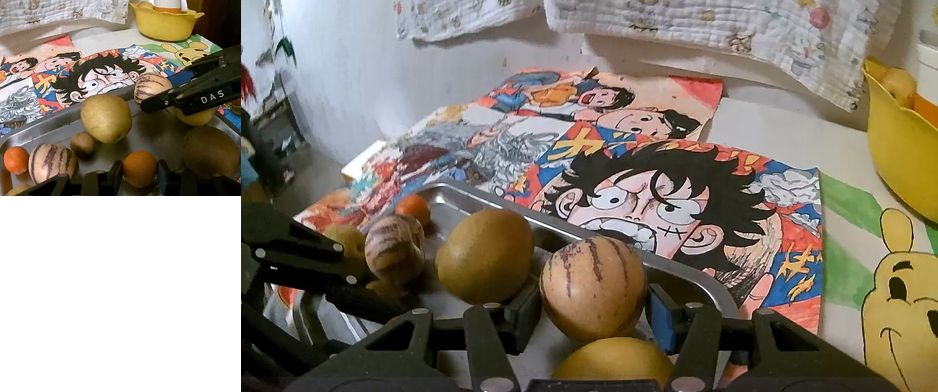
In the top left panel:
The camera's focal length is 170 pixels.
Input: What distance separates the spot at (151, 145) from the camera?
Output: Approximately 20.0 centimeters.
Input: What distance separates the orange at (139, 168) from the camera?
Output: Approximately 13.3 centimeters.
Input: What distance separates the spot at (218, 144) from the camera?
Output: Approximately 14.1 centimeters.
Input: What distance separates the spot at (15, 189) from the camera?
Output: Approximately 10.6 centimeters.
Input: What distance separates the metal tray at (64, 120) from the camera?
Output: Approximately 22.7 centimeters.
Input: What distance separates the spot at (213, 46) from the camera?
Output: Approximately 47.1 centimeters.
